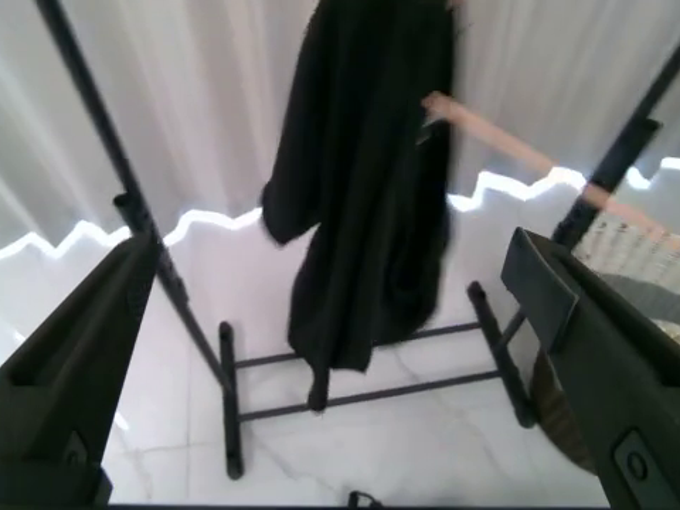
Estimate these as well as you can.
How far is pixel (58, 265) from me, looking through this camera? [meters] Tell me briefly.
Depth: 1.37 m.
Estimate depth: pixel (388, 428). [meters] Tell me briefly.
1.14 m, roughly.
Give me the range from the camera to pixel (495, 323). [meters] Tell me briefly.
Depth: 1.28 m.
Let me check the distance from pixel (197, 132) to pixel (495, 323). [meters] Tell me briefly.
About 0.97 m.
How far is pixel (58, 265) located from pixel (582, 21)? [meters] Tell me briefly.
It comes to 1.61 m.
